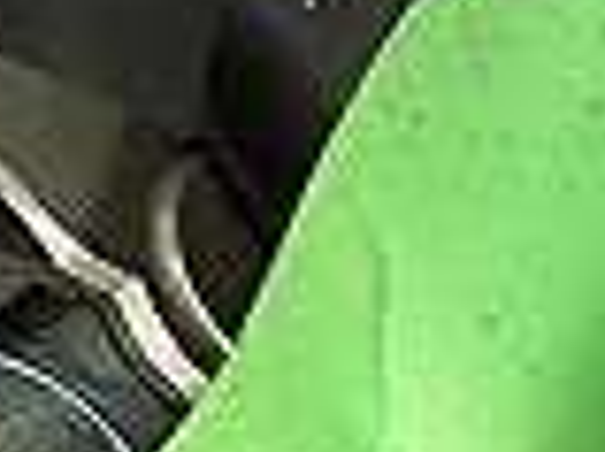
What's the depth to the spot at pixel (302, 3) (m)? 0.289 metres.
What distance is the spot at pixel (11, 371) from the camera at (m)? 0.293 metres.
Is the distance from the camera to the spot at pixel (57, 3) smaller than the distance from the camera to the spot at pixel (11, 111)? Yes or no? No.
More than 0.7 metres between the camera and the spot at pixel (80, 19)? Yes or no? No.
If you measured straight from the spot at pixel (302, 3) to the spot at pixel (57, 3) with a ruler, what would you get (m)? 0.182 metres.
